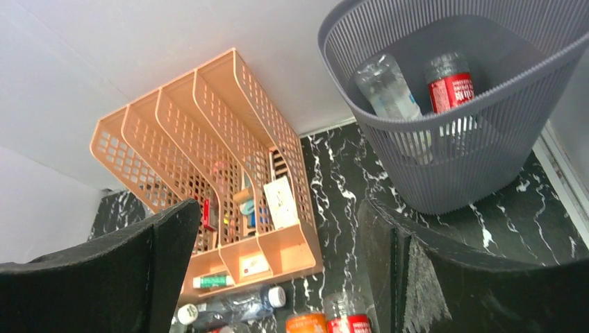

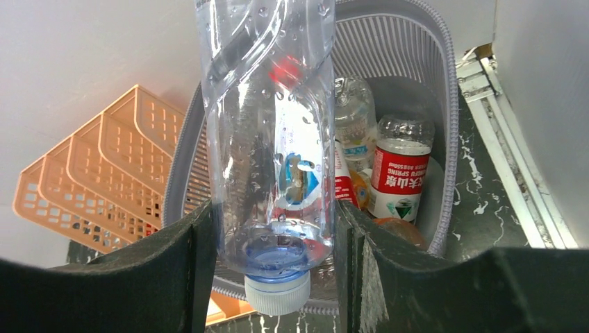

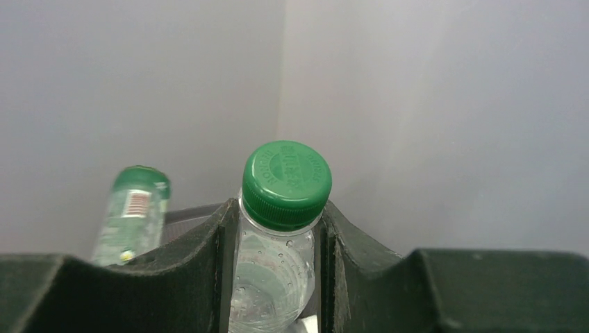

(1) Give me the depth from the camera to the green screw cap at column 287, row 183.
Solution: 10 centimeters from the camera.
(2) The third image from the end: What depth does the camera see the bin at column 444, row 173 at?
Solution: I'd estimate 37 centimeters.
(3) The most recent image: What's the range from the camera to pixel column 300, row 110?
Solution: Maybe 49 centimeters.
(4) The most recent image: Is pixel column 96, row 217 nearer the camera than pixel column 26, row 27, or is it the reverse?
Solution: I'd say pixel column 26, row 27.
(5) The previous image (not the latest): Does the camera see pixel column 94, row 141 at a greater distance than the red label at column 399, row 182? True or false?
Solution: true
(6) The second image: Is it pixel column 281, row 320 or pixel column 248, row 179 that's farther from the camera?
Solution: The more distant is pixel column 281, row 320.
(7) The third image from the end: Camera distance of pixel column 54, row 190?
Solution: Approximately 85 centimeters.
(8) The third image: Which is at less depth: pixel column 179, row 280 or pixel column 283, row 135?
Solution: Pixel column 179, row 280, I think.
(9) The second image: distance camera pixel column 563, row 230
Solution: Looks like 37 centimeters.
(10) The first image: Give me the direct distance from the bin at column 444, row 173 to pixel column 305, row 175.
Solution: That's roughly 32 centimeters.
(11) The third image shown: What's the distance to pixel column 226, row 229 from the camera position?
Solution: The camera is 10 centimeters from pixel column 226, row 229.
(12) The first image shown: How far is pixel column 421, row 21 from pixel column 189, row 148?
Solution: Looks like 45 centimeters.
